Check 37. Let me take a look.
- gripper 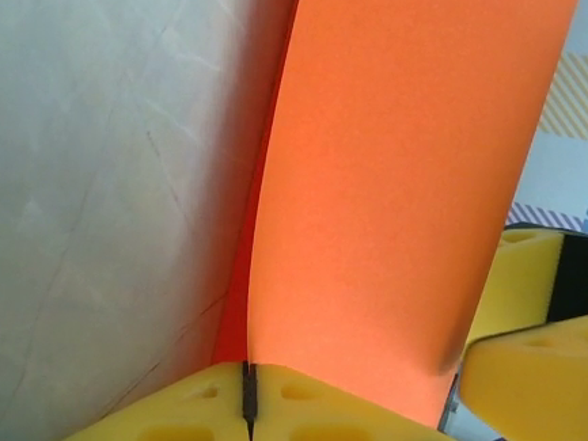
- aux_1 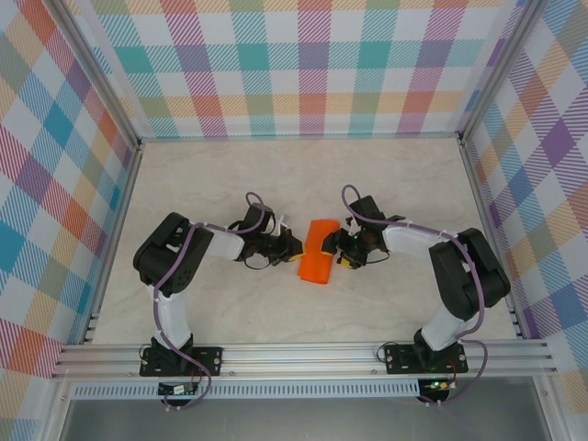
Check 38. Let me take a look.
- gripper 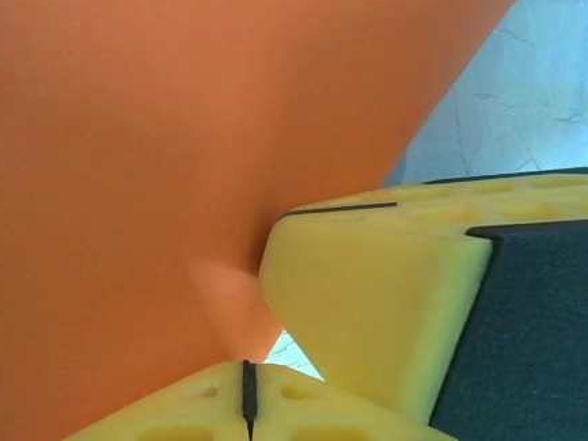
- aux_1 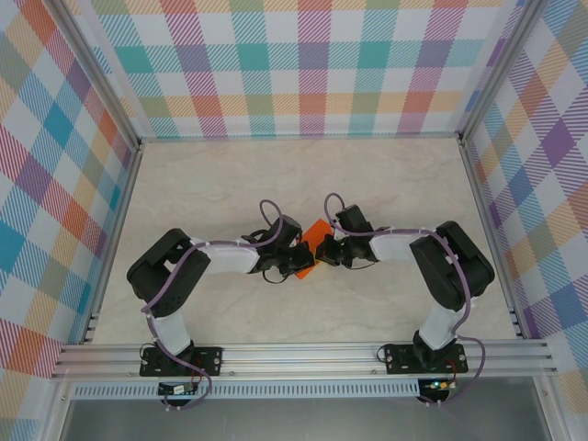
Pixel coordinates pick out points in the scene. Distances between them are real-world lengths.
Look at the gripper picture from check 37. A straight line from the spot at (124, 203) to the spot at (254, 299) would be 1.7 inches long.
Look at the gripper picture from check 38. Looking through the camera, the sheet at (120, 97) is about 2.8 inches away.
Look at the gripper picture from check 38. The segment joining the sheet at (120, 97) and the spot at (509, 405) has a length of 2.6 inches.
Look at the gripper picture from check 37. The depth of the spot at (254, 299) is 4.1 inches.
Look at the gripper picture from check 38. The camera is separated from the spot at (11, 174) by 2.5 inches.
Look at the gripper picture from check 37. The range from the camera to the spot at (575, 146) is 23.8 inches.
